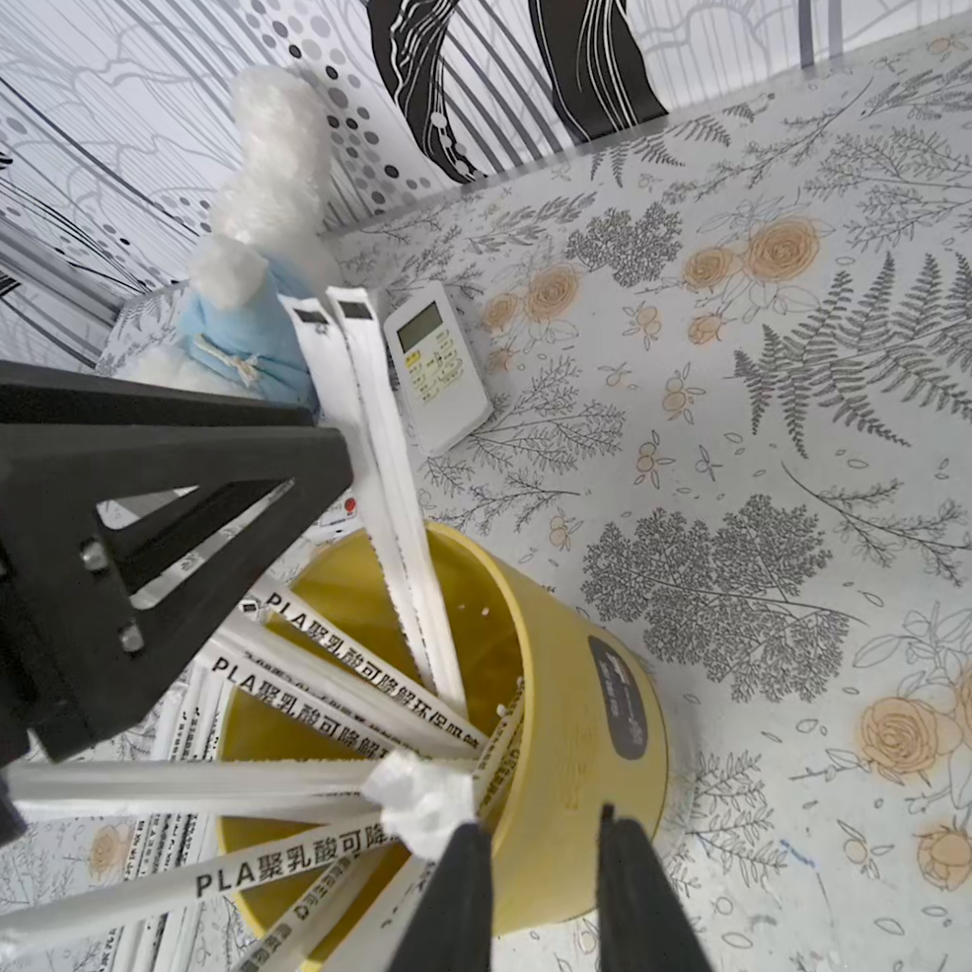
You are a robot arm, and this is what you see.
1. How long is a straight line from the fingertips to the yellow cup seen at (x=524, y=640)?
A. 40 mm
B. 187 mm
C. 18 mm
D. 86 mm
D. 86 mm
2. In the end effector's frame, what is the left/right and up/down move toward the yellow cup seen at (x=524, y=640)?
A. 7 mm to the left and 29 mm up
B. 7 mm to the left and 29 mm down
B. 7 mm to the left and 29 mm down
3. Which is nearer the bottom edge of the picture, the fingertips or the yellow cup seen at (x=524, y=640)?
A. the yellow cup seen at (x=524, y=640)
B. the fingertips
B. the fingertips
